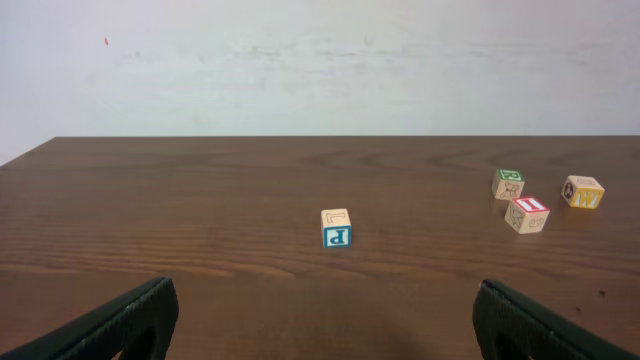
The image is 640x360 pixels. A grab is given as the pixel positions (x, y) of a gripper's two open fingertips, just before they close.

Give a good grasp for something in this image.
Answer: [[499, 222], [550, 220]]

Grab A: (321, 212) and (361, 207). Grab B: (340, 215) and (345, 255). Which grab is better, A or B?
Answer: B

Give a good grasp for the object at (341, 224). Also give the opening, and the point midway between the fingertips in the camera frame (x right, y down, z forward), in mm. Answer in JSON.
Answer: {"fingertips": [[312, 237], [357, 232]], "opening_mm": 51, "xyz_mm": [14, 61, 365]}

